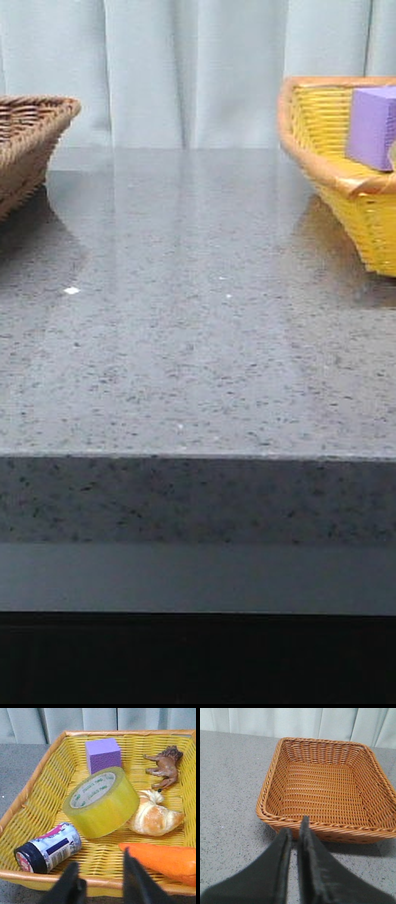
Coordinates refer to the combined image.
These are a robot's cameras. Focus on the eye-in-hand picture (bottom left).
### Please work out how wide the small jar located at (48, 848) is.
4.3 cm.

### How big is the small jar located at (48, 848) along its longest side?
8.6 cm.

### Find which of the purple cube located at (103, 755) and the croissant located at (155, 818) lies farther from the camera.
The purple cube.

